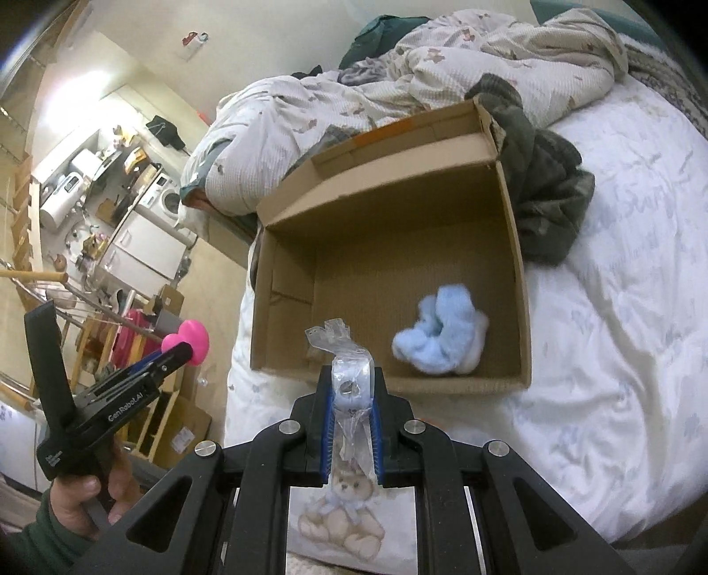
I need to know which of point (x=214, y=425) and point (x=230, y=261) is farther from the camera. Point (x=230, y=261).
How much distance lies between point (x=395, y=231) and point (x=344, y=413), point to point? ~0.266 meters.
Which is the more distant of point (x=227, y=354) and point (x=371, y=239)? Point (x=227, y=354).
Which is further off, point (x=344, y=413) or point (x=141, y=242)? Point (x=141, y=242).
